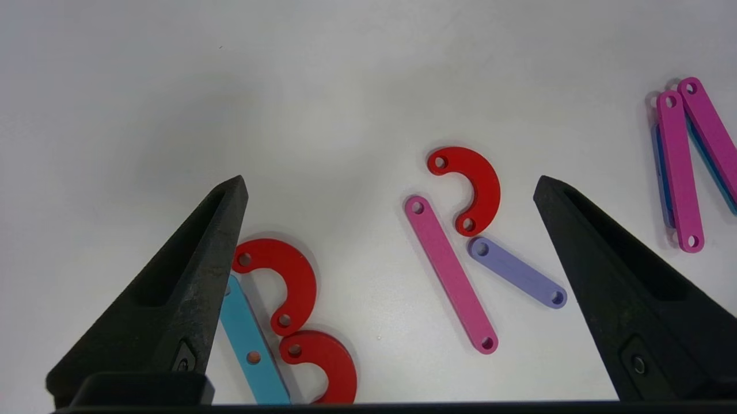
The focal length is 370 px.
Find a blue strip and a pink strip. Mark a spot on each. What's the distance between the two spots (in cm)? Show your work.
Blue strip: pixel (236, 315), depth ≈ 24.9 cm
Pink strip: pixel (418, 210), depth ≈ 27.6 cm
Gap in the image plane ≈ 14.4 cm
Depth gap = 27.6 - 24.9 = 2.7 cm
Straight-line distance = √(gap in the image plane² + depth gap²) = √(14.4² + 2.7²) = 14.7 cm
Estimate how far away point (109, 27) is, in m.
0.256
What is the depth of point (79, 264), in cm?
24.8
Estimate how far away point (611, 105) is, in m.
0.298
